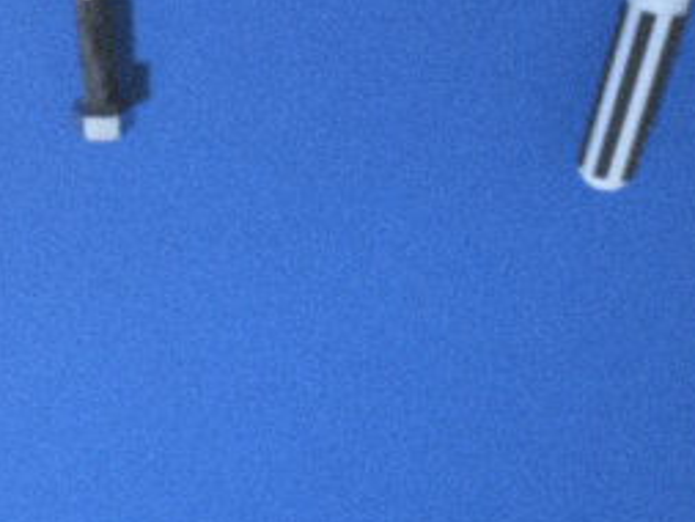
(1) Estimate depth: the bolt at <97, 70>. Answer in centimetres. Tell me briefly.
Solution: The distance between the lens and the bolt at <97, 70> is 25.7 cm.
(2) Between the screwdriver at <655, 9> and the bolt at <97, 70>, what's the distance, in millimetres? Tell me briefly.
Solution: The screwdriver at <655, 9> and the bolt at <97, 70> are 152 mm apart.
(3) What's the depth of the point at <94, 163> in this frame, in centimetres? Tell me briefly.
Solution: The range from the camera to the point at <94, 163> is 28.7 cm.
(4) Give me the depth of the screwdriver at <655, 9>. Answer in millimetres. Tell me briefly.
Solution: Measured from the camera, the screwdriver at <655, 9> is 271 mm away.
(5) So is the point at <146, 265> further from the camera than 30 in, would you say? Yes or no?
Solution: no
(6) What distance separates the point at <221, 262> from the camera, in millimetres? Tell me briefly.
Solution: From the viewpoint of this photo, the point at <221, 262> is 317 mm away.
